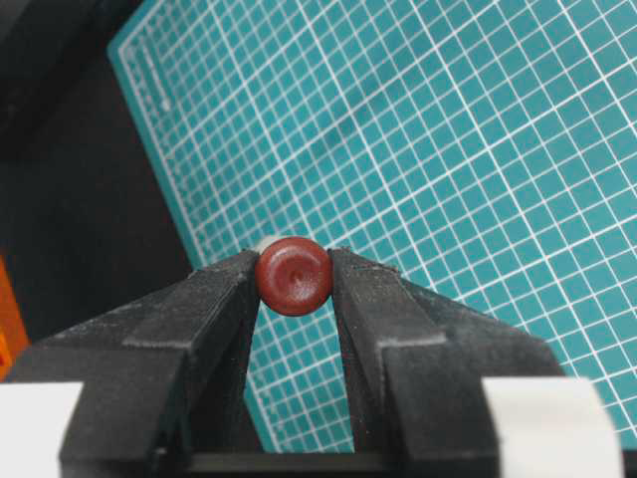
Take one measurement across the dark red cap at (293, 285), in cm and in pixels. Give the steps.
Physical span ≈ 1.8 cm
Opposite edges: (293, 236), (293, 316)
Span in the image = 316 - 236 = 80 px
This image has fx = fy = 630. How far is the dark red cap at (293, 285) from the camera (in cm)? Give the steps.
Depth = focal length * physical span / span in the image = 630 * 1.8 / 80 = 14.2 cm
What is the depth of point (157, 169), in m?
0.40
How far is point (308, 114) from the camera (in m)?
0.32
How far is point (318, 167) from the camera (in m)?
0.32
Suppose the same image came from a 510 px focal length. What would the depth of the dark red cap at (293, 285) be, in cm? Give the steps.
Depth = focal length * physical span / span in the image = 510 * 1.8 / 80 = 11.5 cm
